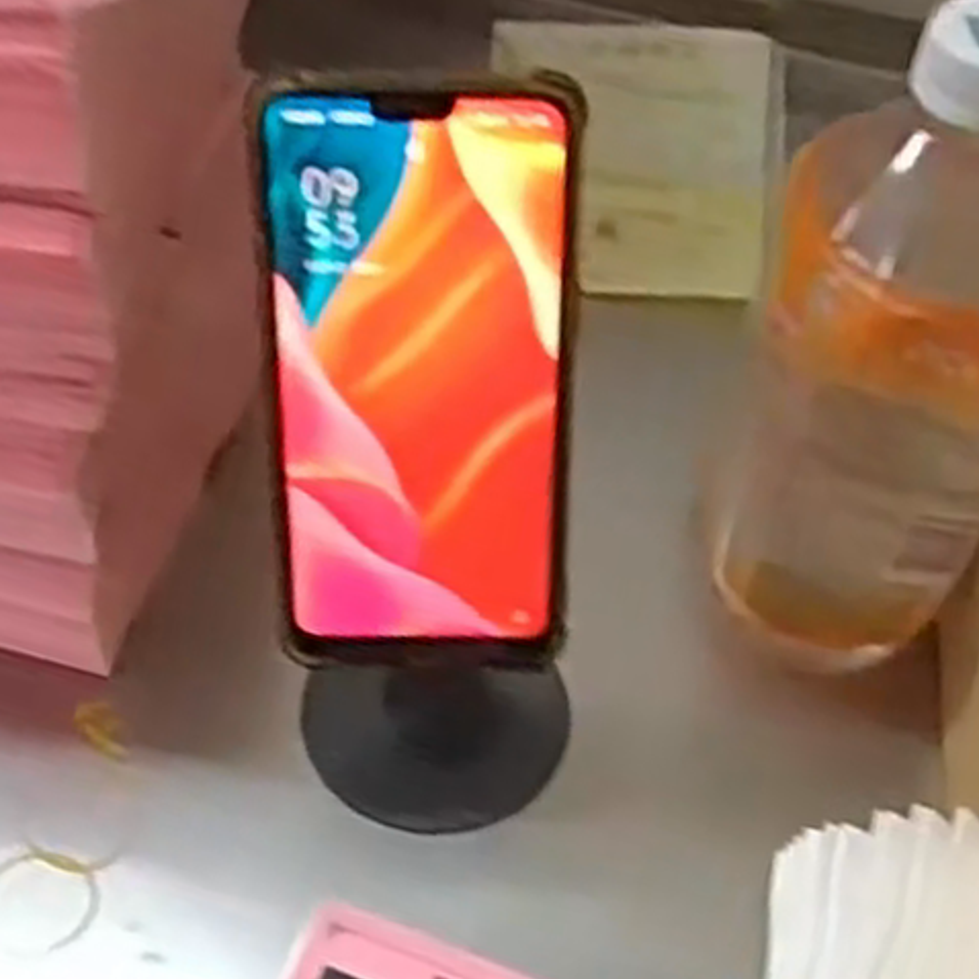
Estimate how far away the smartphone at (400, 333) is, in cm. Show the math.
Edges: (418, 82), (418, 648)
True size parallel to the image plane ≈ 14.3 cm
Size in the image = 648 − 82 = 566 px
Focal length ≈ 1590 px
Distance = focal length × true size / size in the image = 1590 × 14.3 / 566 = 40.2 cm
